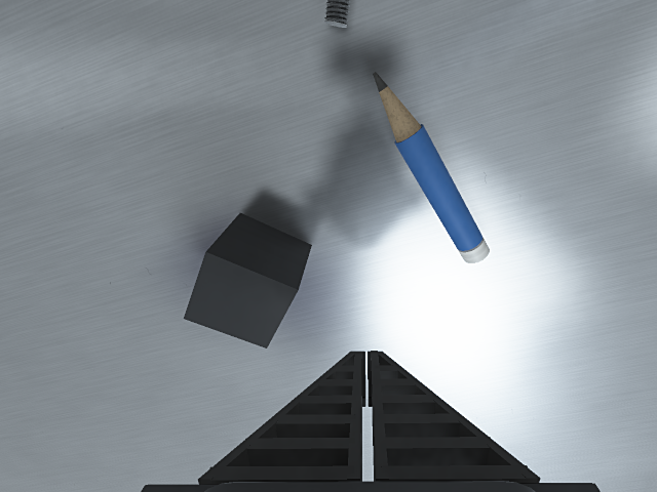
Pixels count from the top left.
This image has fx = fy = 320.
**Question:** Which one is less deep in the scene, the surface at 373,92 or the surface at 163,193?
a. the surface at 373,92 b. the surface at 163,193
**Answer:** a

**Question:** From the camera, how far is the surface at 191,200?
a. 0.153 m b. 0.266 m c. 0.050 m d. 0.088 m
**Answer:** a

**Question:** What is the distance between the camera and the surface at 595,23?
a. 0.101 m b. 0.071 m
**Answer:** a

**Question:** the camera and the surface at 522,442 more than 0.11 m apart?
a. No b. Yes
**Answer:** b

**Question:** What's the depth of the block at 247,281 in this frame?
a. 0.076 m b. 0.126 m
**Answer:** b

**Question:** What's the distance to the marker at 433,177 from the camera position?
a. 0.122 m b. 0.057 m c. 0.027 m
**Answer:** a

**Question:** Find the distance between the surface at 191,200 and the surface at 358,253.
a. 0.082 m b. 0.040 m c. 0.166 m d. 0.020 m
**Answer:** a

